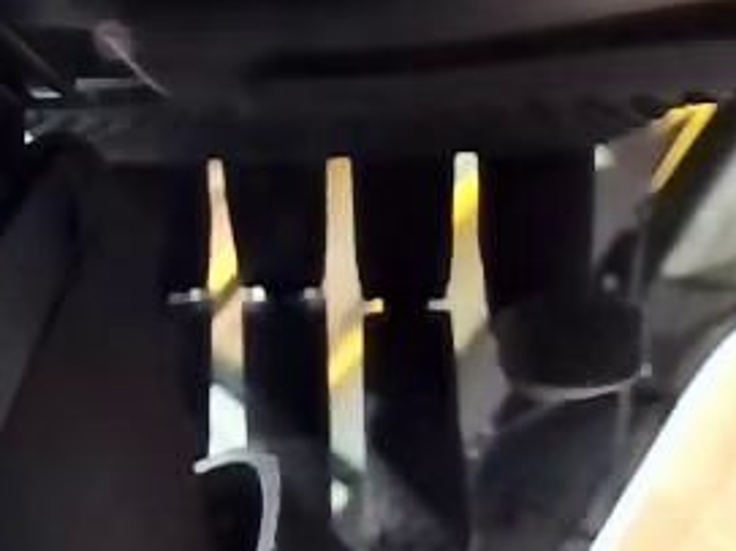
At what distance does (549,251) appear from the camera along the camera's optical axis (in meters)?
0.130

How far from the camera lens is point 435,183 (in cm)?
13.0

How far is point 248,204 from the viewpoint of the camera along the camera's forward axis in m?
0.132

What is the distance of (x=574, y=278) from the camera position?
131mm

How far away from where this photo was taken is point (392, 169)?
0.418ft

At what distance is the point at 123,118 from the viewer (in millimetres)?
83

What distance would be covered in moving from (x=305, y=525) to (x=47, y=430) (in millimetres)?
38

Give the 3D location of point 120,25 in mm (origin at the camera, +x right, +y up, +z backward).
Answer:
(-18, 18, -59)

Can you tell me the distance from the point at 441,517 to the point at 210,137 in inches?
2.91

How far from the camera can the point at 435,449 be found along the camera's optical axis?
5.30 inches

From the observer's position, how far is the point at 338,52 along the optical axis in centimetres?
6.2

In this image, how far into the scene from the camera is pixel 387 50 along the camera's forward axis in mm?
63

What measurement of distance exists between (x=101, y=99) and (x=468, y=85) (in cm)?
3.6

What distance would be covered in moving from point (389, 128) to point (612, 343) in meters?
0.065

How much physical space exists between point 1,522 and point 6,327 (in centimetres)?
1.3

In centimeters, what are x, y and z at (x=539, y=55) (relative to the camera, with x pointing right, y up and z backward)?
(1.3, 1.7, -6.6)

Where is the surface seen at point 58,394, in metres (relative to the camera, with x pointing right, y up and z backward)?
(-0.023, -0.009, -0.058)
